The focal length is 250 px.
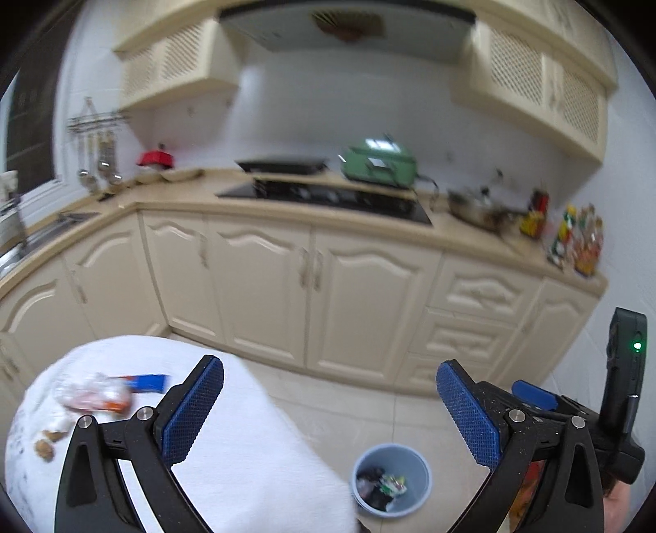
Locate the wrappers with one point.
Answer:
(102, 394)

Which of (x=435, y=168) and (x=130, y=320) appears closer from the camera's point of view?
(x=130, y=320)

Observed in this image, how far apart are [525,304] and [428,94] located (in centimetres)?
101.1

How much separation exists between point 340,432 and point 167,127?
1865 mm

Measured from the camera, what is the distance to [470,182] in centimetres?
109.2

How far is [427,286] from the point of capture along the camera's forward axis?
2.838 ft

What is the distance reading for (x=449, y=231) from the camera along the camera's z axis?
79.0 cm

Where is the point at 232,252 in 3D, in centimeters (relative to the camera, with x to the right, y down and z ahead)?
(-36.8, -13.4, 92.5)

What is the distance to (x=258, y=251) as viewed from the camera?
2.962ft

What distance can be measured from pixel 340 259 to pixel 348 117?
739mm

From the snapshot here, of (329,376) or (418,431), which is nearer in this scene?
(418,431)

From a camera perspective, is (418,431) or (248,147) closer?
(418,431)

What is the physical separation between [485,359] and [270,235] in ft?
3.34

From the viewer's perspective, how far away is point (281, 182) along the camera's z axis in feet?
3.04

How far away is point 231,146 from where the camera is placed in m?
1.19

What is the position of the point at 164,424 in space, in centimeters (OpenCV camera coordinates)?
(-5.4, 4.4, 6.3)

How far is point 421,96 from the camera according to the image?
3.038 feet

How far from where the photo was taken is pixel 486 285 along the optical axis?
0.82 metres
